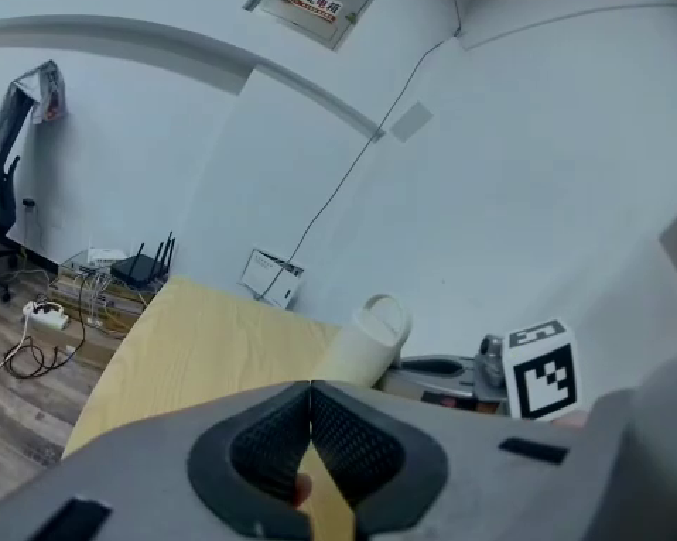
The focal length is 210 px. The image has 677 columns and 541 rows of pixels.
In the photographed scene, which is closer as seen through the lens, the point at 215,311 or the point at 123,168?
the point at 215,311

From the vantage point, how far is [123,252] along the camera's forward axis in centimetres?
76.7

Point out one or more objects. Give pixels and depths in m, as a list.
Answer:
- container [366, 339]: 0.179 m

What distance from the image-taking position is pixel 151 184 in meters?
0.729

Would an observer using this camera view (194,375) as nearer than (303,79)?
Yes

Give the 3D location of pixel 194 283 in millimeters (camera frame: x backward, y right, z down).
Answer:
(-384, -301, 27)

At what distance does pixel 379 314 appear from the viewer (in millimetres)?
204

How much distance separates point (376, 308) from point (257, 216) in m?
0.861

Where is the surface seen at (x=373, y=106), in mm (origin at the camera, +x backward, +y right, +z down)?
(-838, 180, -740)

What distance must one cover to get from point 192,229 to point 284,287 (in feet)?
1.678

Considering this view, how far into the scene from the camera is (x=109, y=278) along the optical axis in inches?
23.59

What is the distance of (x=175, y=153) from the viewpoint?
2.380ft

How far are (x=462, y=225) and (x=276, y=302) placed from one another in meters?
0.818

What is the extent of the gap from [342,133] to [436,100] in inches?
18.11

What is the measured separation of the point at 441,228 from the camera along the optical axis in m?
0.626

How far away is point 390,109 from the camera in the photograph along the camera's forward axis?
86.2 centimetres

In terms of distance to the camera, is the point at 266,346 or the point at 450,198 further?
the point at 450,198

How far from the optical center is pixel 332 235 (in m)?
1.064
